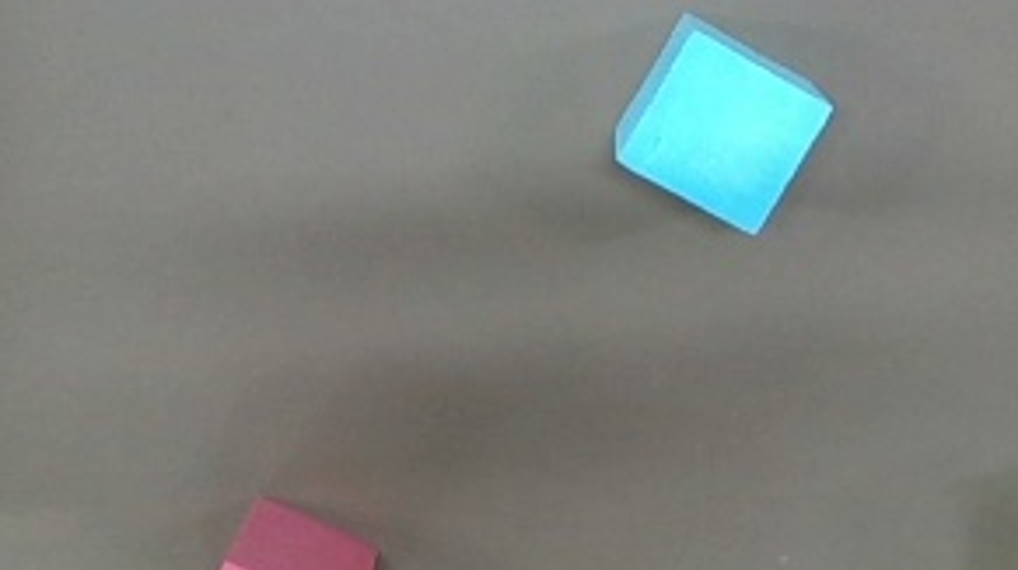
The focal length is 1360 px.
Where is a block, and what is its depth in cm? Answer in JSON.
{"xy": [722, 124], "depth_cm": 51.0}
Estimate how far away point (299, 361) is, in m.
0.59
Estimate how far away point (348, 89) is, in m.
0.57
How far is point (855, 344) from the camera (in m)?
0.59
